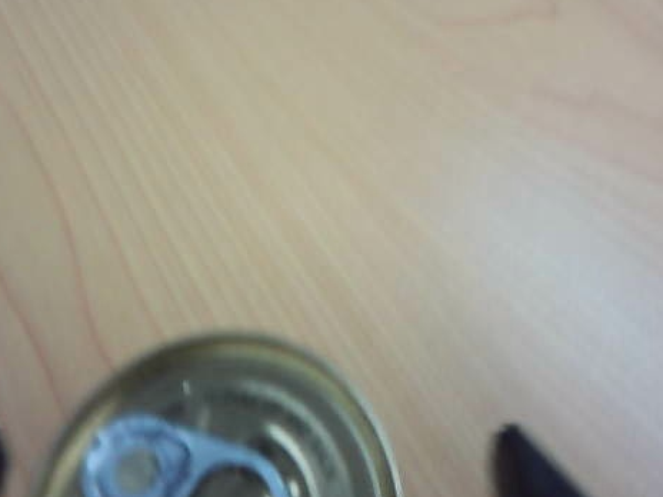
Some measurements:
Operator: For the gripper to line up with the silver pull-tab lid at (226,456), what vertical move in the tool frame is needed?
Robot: down by 3.4 centimeters
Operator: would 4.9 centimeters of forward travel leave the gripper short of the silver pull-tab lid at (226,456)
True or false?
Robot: false
